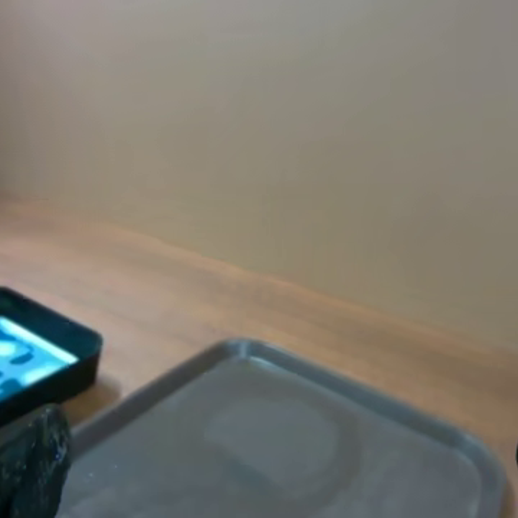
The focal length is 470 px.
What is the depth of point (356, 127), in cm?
60.7
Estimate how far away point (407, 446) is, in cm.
41.2
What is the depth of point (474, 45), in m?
0.521
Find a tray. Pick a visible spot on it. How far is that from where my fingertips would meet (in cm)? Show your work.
Where the fingertips would meet: at (293, 428), depth ≈ 9.5 cm
Tray: at (252, 436), depth ≈ 39.8 cm
Forward = object depth - fingertip depth = 39.8 - 9.5 = 30.3 cm
Right of the fingertips ≈ -3.6 cm
Down from the fingertips ≈ 11.8 cm
Distance = √(forward² + right² + down²) = √(30.3² + (-3.6)² + 11.8²) = 32.7 cm
